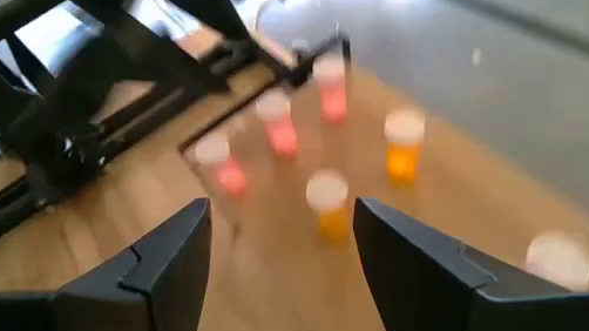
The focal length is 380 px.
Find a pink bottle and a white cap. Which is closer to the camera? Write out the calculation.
Pink bottle: pixel (272, 106), depth ≈ 31.7 cm
White cap: pixel (327, 188), depth ≈ 25.4 cm
Depths: 25.4 < 31.7
Closer: white cap
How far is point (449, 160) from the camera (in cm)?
31.0
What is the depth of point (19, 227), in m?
0.58
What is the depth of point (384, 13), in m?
1.89
